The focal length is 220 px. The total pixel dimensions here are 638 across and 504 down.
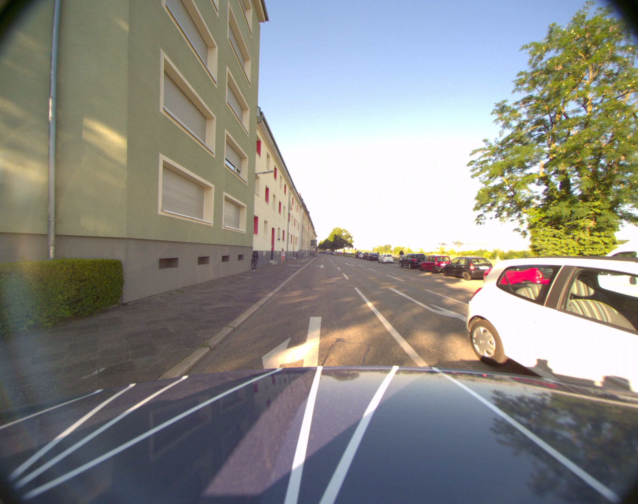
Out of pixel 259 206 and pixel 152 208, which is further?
pixel 259 206

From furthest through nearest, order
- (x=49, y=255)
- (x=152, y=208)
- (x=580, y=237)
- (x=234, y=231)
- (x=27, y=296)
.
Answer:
(x=580, y=237), (x=234, y=231), (x=152, y=208), (x=49, y=255), (x=27, y=296)

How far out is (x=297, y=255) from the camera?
135ft

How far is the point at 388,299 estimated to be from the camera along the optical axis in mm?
7659

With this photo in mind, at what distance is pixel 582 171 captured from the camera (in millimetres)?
11798

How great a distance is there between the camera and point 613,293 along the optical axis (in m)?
1.89

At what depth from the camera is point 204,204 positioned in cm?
927

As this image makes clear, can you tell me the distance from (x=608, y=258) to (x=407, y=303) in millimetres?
6075

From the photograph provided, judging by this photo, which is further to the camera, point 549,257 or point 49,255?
point 549,257

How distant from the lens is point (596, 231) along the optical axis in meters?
13.4

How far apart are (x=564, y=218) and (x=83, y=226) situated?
2215cm

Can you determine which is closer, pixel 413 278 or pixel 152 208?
pixel 152 208

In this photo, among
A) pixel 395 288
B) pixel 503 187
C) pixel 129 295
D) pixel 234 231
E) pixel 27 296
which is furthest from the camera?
pixel 503 187

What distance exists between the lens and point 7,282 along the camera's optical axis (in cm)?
326

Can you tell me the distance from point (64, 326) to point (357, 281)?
411 inches

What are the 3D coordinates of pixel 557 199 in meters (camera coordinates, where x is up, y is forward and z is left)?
(3.52, 14.33, -15.16)

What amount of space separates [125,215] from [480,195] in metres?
19.0

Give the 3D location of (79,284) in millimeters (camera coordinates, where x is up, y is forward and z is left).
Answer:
(-560, 4198, 4508)

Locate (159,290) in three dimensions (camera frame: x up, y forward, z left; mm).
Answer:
(-1047, 6629, 4749)

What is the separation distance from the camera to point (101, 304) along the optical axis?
4.65 metres

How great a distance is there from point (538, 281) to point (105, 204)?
7886 mm

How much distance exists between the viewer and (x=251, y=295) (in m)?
8.17

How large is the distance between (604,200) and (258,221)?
69.7ft
